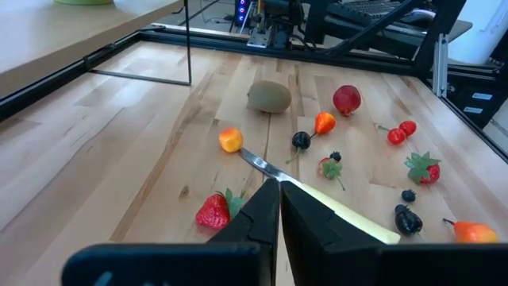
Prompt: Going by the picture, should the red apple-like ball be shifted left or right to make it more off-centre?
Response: Right

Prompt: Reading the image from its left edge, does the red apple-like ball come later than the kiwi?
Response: Yes

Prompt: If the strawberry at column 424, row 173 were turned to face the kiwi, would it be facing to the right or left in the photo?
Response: Left

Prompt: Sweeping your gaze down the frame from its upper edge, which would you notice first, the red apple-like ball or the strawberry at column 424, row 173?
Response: The red apple-like ball

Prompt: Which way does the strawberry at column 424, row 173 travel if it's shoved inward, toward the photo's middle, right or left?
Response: Left

